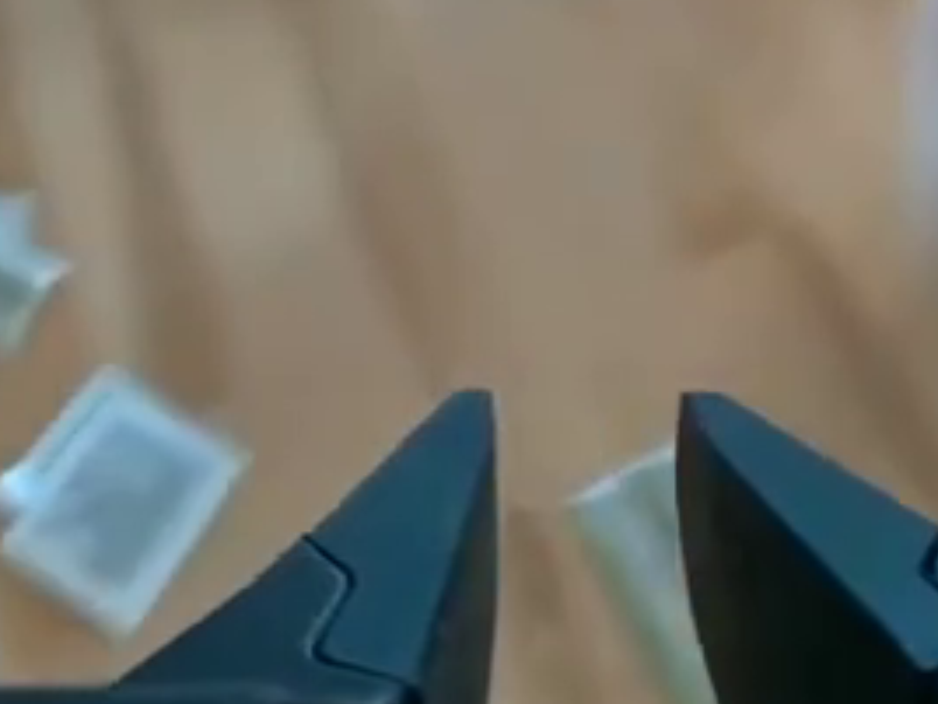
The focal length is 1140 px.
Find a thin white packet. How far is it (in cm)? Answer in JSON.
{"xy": [131, 471], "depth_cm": 33.1}
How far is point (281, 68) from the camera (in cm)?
39.5
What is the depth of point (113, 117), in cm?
39.5
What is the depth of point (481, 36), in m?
0.388
